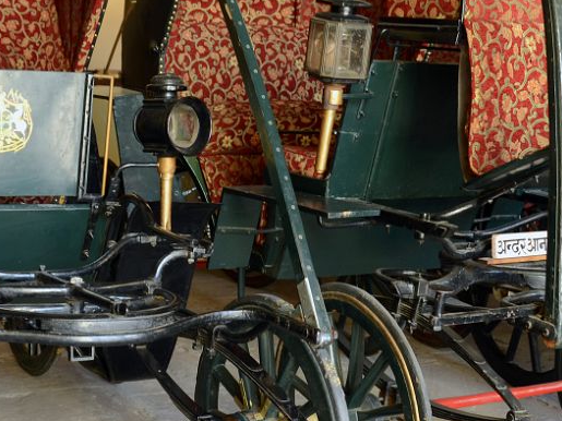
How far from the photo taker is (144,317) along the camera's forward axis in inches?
90.1

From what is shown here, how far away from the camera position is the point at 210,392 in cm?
278

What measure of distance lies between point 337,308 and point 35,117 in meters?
1.25

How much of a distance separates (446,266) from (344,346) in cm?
65

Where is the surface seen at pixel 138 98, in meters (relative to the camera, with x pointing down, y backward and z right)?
(-0.43, -3.86, -0.56)

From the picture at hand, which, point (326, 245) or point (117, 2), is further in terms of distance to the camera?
point (117, 2)

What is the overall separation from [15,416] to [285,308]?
63.7 inches

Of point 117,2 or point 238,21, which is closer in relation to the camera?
point 238,21

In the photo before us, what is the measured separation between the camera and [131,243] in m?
2.92

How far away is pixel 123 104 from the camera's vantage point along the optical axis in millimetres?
3857

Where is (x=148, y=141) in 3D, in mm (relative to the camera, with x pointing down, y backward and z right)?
(-200, -2865, -382)

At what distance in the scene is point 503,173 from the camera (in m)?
3.24

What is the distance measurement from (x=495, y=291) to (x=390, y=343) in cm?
119

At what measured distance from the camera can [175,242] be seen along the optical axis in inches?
105

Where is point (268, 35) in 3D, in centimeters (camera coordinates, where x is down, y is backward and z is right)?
(-83, -480, -6)

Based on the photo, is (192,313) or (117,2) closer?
(192,313)

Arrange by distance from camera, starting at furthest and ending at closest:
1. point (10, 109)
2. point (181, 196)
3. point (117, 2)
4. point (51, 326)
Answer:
point (117, 2), point (181, 196), point (10, 109), point (51, 326)

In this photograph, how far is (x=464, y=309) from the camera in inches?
122

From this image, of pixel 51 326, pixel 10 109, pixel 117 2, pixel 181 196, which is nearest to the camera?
pixel 51 326

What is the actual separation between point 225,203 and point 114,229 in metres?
0.66

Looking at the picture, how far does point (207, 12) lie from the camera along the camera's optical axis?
4686 millimetres

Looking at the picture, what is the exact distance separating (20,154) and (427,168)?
1.60 meters

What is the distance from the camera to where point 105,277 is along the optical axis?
345 centimetres
